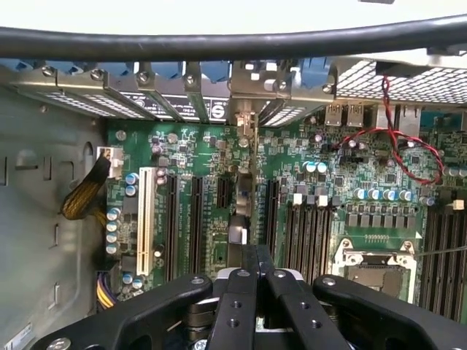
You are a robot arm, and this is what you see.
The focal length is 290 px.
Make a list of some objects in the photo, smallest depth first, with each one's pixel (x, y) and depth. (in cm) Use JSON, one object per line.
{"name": "black power cable bundle", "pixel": [80, 203], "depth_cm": 16.8}
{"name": "white pci slot", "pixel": [147, 184], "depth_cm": 22.4}
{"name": "black memory slot", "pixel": [172, 195], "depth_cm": 23.1}
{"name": "black memory slot", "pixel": [306, 211], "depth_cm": 23.2}
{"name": "black memory slot", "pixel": [272, 195], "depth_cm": 23.5}
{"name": "black memory slot", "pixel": [196, 221], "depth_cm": 23.7}
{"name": "black memory slot", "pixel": [291, 211], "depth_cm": 24.0}
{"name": "black memory slot", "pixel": [297, 229], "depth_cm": 24.1}
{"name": "black memory slot", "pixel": [307, 267], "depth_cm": 24.4}
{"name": "green motherboard", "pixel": [349, 211], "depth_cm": 24.5}
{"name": "black memory slot", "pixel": [442, 281], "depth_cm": 25.3}

